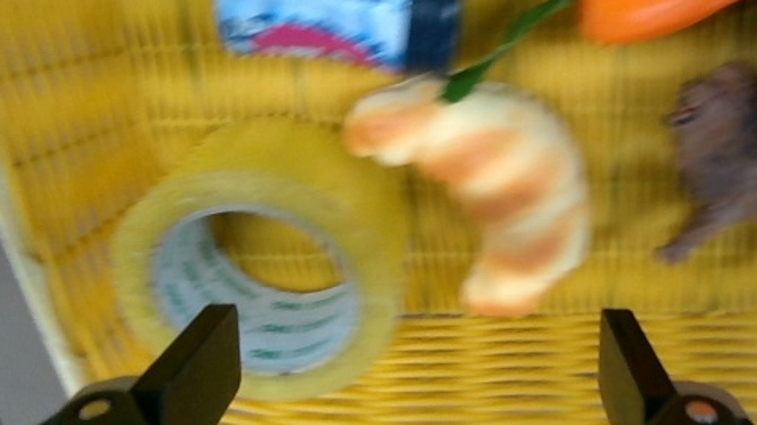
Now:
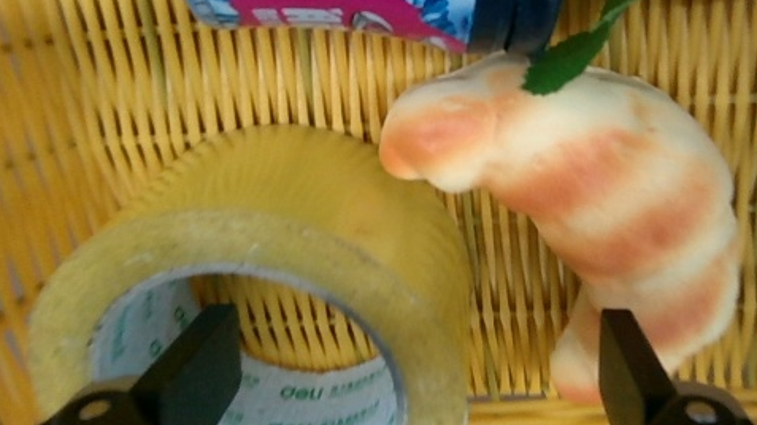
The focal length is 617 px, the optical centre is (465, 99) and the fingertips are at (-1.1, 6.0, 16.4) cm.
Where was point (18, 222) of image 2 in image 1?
[97, 175]
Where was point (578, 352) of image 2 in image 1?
[479, 281]
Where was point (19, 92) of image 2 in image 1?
[98, 87]
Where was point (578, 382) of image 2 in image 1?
[477, 300]
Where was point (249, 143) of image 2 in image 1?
[256, 128]
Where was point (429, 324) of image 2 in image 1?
[371, 250]
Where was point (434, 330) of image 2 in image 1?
[374, 254]
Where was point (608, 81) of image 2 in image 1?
[496, 96]
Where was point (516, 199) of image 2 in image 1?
[433, 171]
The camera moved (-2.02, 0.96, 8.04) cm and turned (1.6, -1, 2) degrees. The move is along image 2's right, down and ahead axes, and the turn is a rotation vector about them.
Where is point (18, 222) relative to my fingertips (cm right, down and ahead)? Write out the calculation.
Match in image 1: (97, 175)
Lens distortion: small
With the camera's turn undone = (97, 175) rotated by (-1.6, 1, -2) degrees = (113, 204)
Disparity in x = 113 - 18 = 95 px
Pixels from centre = 113 - 465 = -352 px
Depth = (focal length * move right - pixels from centre * move ahead) / disparity = (617 * (-2.02) - (-352) * 8.04) / 95 = (-1246.34 - (-2830.08)) / 95 = 1583.74 / 95 = 16.7 cm
Right of the camera ≈ -12.3 cm
Down from the camera ≈ 3.4 cm
From the fingertips = (right, down, depth) - fingertips = (-12.3, 3.4, 16.7) - (-1.1, 6.0, 16.4) = (-11.2, -2.6, 0.3) cm
Between the fingers? no
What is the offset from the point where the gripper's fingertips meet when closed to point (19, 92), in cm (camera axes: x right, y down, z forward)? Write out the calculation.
Match in image 1: (98, 87)
Lens distortion: small
With the camera's turn undone = (98, 87) rotated by (-1.6, 1, -2) degrees = (112, 117)
Disparity in x = 112 - 19 = 93 px
Pixels from centre = 112 - 465 = -353 px
Depth = (focal length * move right - pixels from centre * move ahead) / disparity = (617 * (-2.02) - (-353) * 8.04) / 93 = (-1246.34 - (-2838.12)) / 93 = 1591.78 / 93 = 17.1 cm
Right of the camera = (x - centre x) * depth / focal length = (19 - 465) * 17.1 / 617 = -12.4 cm
Down from the camera = (y - centre y) * depth / focal length = (92 - 99) * 17.1 / 617 = -0.2 cm
From the fingertips = (right, down, depth) - fingertips = (-12.4, -0.2, 17.1) - (-1.1, 6.0, 16.4) = (-11.3, -6.2, 0.7) cm
Between the fingers? no
